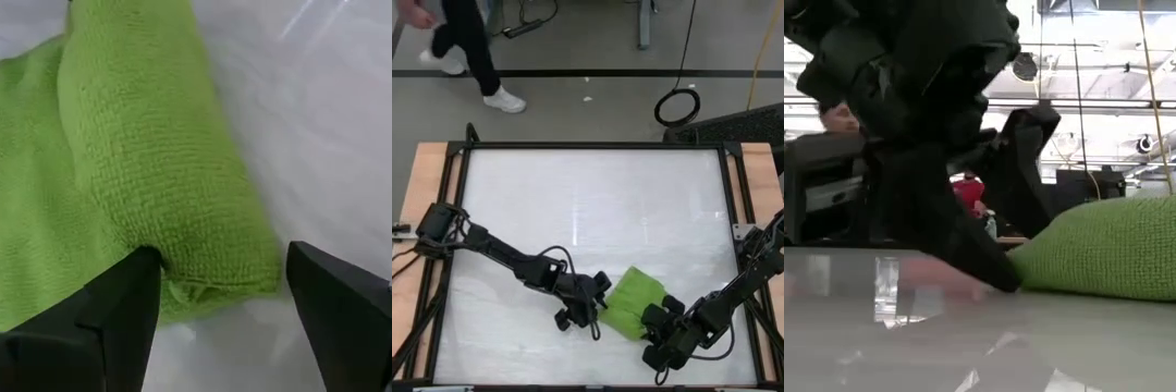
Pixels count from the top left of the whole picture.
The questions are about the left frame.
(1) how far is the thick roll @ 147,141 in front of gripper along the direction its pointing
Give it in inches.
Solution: 0.5
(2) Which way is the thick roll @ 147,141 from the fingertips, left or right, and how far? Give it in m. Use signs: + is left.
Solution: 0.026
